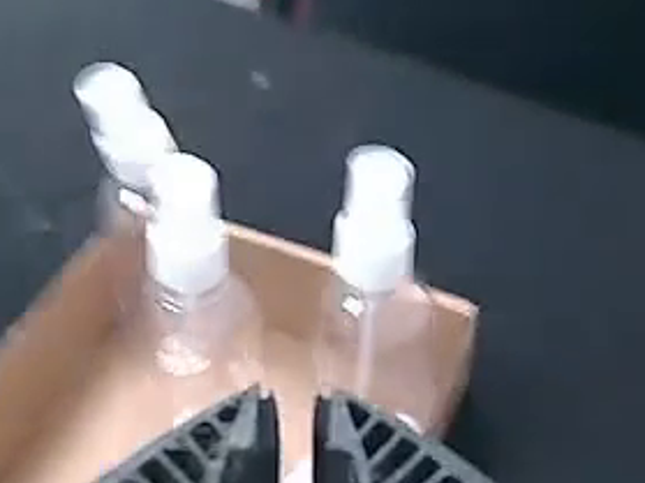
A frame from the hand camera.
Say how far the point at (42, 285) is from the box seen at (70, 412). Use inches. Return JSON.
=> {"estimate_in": 2.8}
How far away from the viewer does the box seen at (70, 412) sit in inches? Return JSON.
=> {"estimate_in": 16.3}
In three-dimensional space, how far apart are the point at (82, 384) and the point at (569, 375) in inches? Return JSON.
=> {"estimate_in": 7.7}
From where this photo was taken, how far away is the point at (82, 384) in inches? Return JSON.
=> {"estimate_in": 16.6}
